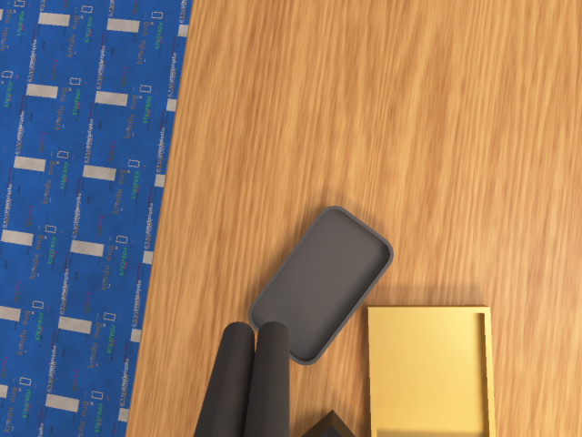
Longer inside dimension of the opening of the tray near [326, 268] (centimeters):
10.0 centimeters
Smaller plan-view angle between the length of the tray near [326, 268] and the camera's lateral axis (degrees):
53 degrees
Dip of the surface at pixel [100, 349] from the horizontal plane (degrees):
0 degrees
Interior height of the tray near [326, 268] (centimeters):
0.9 centimeters
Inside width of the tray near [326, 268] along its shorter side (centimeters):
5.5 centimeters
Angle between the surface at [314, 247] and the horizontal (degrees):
0 degrees
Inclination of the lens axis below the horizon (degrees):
83 degrees
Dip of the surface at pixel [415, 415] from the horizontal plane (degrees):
0 degrees
